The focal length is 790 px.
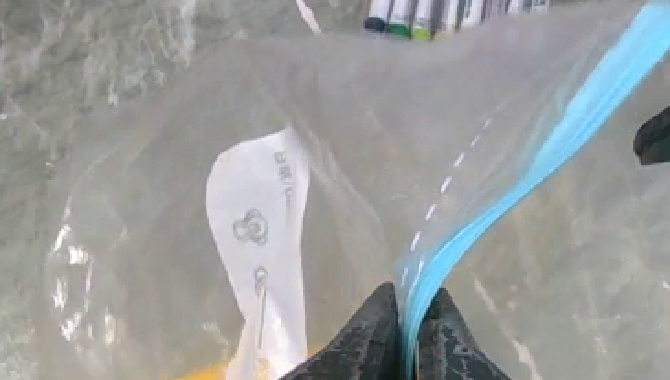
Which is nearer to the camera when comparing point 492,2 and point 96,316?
point 96,316

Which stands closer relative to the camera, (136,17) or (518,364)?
(518,364)

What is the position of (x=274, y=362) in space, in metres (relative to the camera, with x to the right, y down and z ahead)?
(-0.025, 0.077, 0.357)

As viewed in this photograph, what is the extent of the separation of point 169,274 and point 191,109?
8.3 cm

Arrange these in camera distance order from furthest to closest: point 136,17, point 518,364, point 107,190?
point 136,17
point 107,190
point 518,364

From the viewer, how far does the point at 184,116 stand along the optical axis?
1.313ft

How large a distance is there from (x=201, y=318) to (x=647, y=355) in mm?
211

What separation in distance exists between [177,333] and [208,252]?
39 mm

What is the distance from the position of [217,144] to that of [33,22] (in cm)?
11.3

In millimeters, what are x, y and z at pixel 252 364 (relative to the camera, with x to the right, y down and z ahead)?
(-35, 77, 357)

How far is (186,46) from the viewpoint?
418 millimetres

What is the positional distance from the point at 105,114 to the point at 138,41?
0.144 ft

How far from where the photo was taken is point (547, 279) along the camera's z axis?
378mm

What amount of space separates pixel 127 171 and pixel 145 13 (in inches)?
3.48

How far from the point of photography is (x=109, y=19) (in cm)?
42.2

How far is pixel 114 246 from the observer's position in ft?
1.236

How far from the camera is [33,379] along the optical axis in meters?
0.353

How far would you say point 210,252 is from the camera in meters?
0.376

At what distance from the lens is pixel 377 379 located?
0.104 meters

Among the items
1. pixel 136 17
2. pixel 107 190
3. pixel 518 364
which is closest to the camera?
pixel 518 364

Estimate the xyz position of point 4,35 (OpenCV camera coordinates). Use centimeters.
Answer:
(-16.0, -7.6, 41.5)

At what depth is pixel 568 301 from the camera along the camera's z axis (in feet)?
1.227

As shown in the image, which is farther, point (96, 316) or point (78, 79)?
point (78, 79)
